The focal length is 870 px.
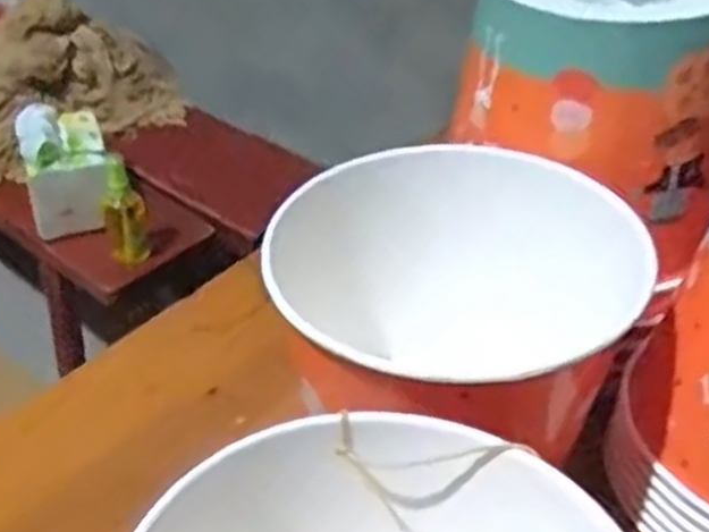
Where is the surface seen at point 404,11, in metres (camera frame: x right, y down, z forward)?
(0.061, -0.344, 1.303)

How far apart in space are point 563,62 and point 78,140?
681 millimetres

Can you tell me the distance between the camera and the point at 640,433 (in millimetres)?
421

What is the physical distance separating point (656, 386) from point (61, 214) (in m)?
0.73

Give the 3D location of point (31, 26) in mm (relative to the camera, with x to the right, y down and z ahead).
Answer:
(-391, -284, 1062)

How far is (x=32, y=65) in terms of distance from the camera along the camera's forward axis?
42.65 inches

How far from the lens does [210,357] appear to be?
0.54m

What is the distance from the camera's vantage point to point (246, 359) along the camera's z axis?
1.796ft

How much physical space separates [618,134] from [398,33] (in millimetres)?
922

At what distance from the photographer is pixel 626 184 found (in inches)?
17.67

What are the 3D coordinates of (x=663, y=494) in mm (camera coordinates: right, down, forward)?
(140, 106, 409)

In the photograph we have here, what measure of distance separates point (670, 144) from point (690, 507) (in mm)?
166

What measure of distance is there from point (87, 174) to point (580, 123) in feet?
2.15

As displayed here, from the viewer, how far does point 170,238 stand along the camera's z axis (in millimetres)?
1004

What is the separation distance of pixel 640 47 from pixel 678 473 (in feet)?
0.61

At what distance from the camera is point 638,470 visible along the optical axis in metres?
0.42

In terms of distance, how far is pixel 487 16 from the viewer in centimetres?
45.5

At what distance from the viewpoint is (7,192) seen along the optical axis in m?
1.07
